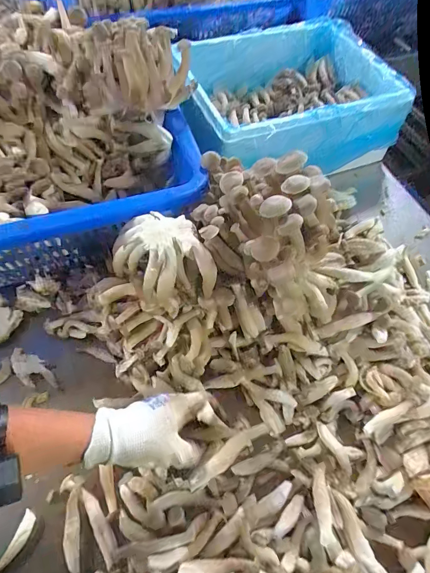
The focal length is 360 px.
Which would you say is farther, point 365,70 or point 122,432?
point 365,70

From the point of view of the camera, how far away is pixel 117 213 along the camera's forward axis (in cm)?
47.1

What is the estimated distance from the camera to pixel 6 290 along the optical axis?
59.2 centimetres

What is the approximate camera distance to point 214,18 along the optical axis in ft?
2.816

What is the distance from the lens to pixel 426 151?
1341mm

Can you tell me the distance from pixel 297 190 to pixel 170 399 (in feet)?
0.825

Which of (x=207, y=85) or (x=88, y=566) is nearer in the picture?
(x=88, y=566)

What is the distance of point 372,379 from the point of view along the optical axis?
476mm

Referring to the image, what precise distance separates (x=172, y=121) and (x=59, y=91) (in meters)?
0.170

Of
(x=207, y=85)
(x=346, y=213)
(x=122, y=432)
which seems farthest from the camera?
(x=207, y=85)

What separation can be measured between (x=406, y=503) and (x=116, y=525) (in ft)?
1.157

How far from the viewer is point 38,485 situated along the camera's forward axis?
0.437m

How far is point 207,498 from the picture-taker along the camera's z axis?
422mm

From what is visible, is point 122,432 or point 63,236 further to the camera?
point 63,236

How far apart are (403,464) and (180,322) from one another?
0.333 m

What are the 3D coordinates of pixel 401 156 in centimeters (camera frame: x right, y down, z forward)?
(69.2, -48.4, 134.3)

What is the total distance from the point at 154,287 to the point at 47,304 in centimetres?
21.6

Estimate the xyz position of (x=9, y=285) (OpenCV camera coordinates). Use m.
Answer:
(-0.333, -0.001, 0.583)

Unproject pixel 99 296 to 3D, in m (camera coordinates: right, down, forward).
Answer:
(-0.151, 0.013, 0.469)

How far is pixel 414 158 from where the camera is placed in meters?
1.353

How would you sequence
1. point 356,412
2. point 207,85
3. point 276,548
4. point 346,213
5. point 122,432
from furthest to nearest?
point 207,85 > point 346,213 > point 356,412 > point 276,548 > point 122,432

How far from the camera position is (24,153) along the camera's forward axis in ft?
1.609

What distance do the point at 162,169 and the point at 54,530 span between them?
519mm
